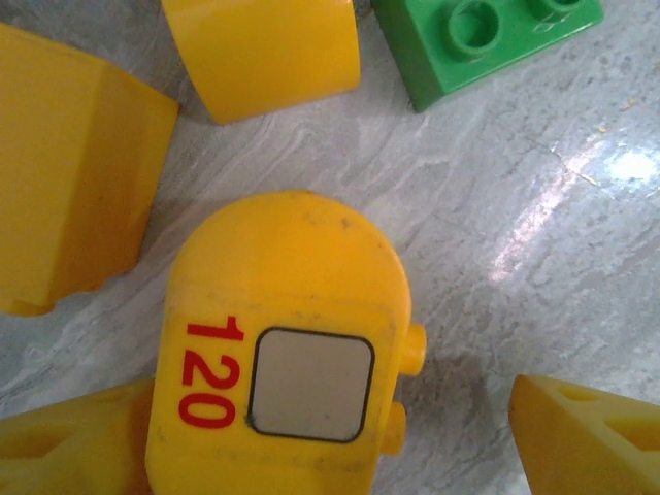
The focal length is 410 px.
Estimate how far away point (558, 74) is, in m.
0.09
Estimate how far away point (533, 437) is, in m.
0.08
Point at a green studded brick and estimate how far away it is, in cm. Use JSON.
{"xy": [480, 41], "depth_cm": 6.9}
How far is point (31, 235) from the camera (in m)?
0.06
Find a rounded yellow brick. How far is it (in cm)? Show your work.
Location: (284, 278)
Opposite edges: (162, 334), (421, 365)
Size in the image = sqrt((421 - 162)**2 + (365 - 334)**2) = 261 px
Real size ~ 4.3 cm
Distance = focal length * real size / size in the image = 410 * 4.3 / 261 = 6.8 cm
